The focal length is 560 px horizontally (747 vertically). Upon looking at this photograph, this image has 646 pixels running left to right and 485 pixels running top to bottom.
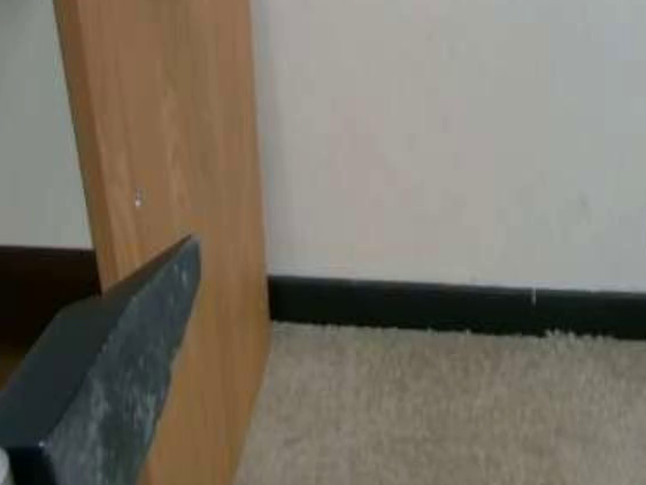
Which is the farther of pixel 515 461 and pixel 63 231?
pixel 515 461

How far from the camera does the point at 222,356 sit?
22.02 inches

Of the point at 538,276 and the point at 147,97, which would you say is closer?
the point at 147,97

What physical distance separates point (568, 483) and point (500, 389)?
127mm

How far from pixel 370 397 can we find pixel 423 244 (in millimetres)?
165

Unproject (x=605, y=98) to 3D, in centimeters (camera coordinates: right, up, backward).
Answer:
(34.3, 13.0, -63.9)

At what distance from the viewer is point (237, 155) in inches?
23.09

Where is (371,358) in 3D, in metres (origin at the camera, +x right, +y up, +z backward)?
(0.068, -0.115, -0.761)

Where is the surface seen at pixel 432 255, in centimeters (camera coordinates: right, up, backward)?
(15.0, -1.3, -75.5)

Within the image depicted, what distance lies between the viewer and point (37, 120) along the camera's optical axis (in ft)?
1.09

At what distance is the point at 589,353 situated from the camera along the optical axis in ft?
2.46

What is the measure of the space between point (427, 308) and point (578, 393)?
21.5 centimetres

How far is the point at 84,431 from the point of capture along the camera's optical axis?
8.4 centimetres

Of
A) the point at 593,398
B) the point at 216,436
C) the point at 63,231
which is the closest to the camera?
the point at 63,231

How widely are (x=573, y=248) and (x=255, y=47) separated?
0.46 meters

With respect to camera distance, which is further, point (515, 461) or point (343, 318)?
point (343, 318)

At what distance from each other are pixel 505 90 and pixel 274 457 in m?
0.42

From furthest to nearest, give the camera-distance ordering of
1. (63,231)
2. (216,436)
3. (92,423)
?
(216,436) > (63,231) > (92,423)

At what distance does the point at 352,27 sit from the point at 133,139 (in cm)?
34.9

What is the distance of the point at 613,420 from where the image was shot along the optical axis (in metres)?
0.66

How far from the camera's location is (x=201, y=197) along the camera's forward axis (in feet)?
1.60

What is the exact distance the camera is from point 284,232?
764mm

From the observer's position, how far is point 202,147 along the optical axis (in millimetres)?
488
